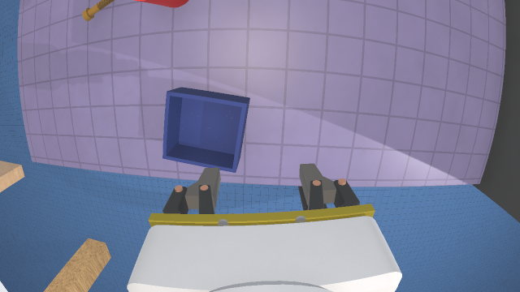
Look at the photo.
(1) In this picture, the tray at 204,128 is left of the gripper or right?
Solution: Hmm, left.
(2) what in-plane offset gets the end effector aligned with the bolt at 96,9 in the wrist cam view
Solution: Needs 223 millimeters to the left and 143 millimeters up to point at the bolt at 96,9.
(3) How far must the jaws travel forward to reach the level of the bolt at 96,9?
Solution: Around 181 millimeters forward.
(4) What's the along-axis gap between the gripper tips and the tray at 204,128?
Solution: Looks like 157 millimeters.
